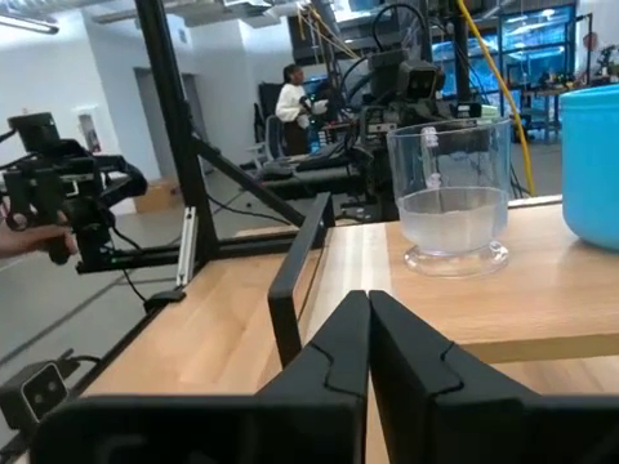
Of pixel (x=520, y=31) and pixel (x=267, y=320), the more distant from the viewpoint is pixel (x=520, y=31).
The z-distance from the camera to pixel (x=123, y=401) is 4 cm.
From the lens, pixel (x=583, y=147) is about 23 cm away.
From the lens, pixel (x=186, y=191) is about 78 cm away.
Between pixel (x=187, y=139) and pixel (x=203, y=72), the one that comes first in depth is pixel (x=187, y=139).
